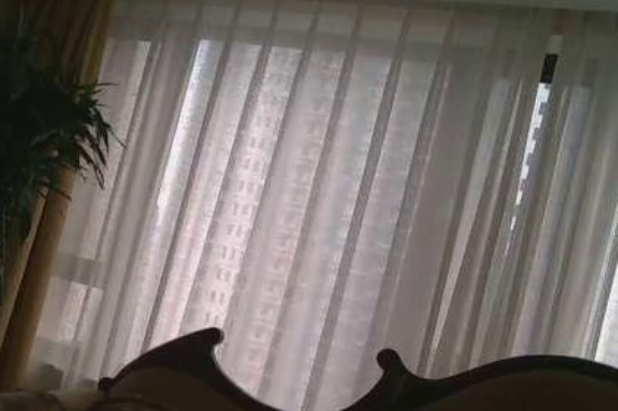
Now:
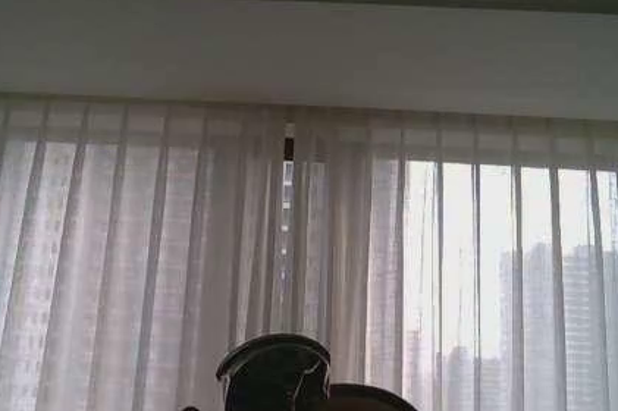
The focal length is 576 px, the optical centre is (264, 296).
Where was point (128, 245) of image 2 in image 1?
[342, 164]
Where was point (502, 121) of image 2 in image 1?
out of view
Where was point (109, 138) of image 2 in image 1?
[337, 44]
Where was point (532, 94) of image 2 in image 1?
out of view
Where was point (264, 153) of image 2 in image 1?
[516, 71]
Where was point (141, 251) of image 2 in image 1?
[355, 172]
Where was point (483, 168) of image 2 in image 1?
out of view
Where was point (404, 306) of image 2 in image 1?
out of view
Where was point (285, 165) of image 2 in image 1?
[540, 87]
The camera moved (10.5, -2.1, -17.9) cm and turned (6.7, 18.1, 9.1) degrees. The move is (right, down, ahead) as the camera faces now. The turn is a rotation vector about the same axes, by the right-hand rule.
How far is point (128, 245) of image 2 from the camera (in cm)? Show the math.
Same point in image 1: (342, 164)
Lens distortion: small
With the camera's turn undone = (342, 164) rotated by (-6.7, -18.1, -9.1) degrees = (143, 236)
Shift in x = 143 - 128 = 15 px
Pixels from centre = 143 - 264 = -121 px
Depth = (focal length * move right - pixels from centre * move ahead) / shift = (576 * 10.5 - (-121) * (-17.9)) / 15 = (6048 - 2165.9) / 15 = 3882.1 / 15 = 258.8 cm
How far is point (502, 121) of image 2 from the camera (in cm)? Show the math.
Same point in image 1: out of view, so can't triangulate
Depth by eye ≈ 266.5 cm
